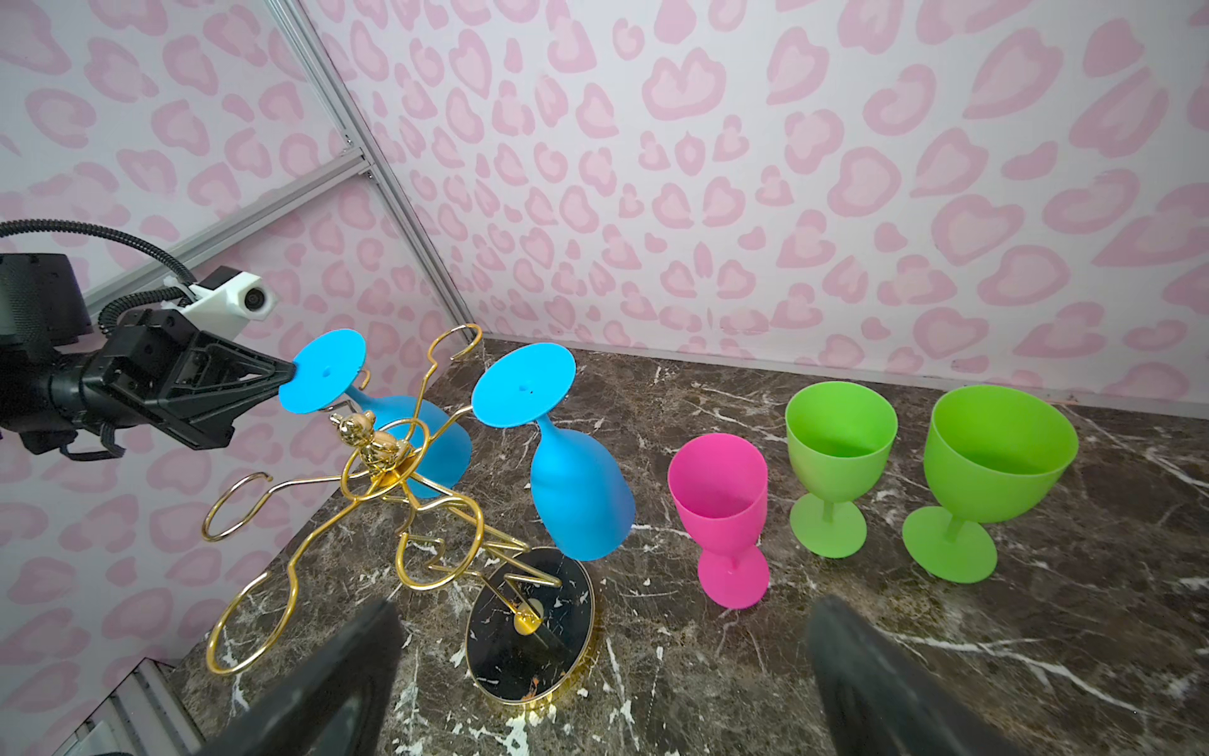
Q: If this photo were turned upside down, would the green cup at (x=841, y=421) show up to the right or left of the thin blue disc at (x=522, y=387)?
A: left
Q: In pixel coordinates, is x of the thin blue disc minus x of the pink cup at (x=720, y=468) negative or positive?
A: negative
Q: If the green cup at (x=841, y=421) swapped spots with whatever lies at the centre of the frame, would the green cup at (x=841, y=421) head left or right?
A: left
